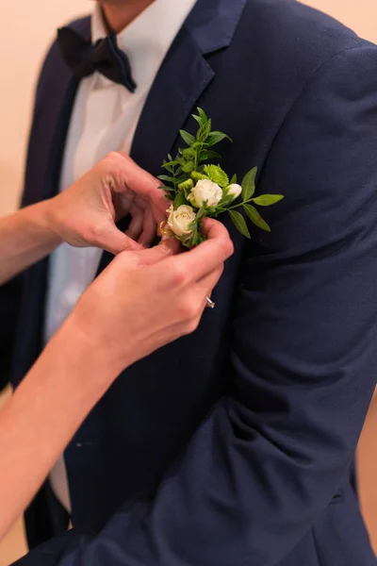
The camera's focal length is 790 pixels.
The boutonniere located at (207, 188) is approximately 8.8 cm in width.
